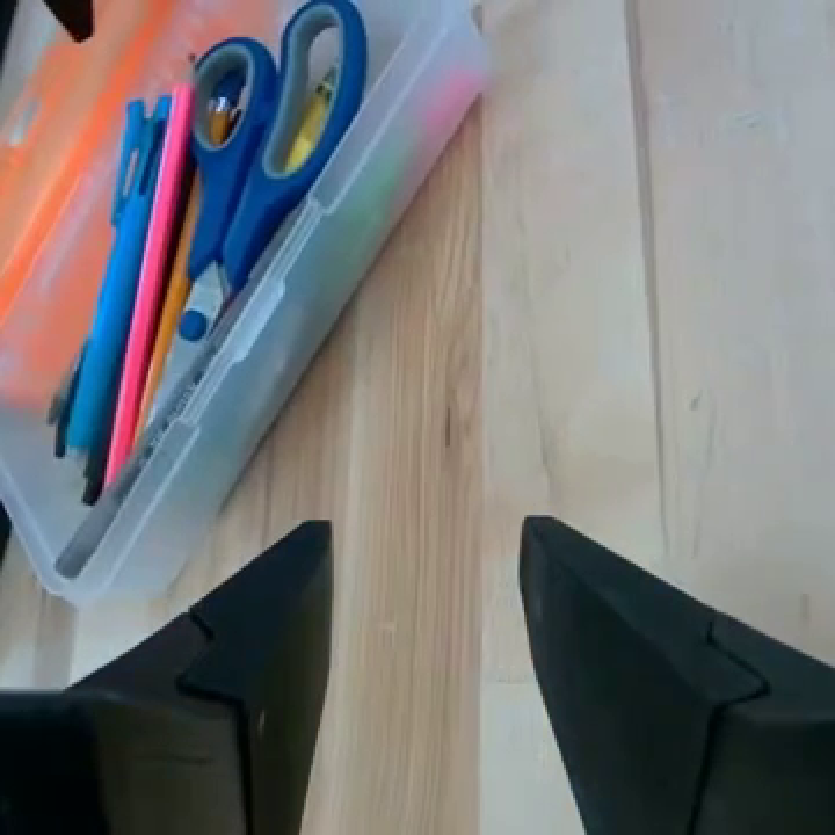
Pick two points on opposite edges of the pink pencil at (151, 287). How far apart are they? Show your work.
Real size ~ 13.9 cm
Endpoints: (119, 469), (188, 85)
Size in pixels = sqrt((188 - 119)**2 + (469 - 85)**2) = 390 px
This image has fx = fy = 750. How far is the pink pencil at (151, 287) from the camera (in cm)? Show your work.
Depth = focal length * real size / size in pixels = 750 * 13.9 / 390 = 26.7 cm
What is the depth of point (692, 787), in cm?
6.2
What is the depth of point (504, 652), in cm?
17.2
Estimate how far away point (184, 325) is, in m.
0.248
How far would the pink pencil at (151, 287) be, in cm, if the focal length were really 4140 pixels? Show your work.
Depth = focal length * real size / size in pixels = 4140 * 13.9 / 390 = 147.6 cm
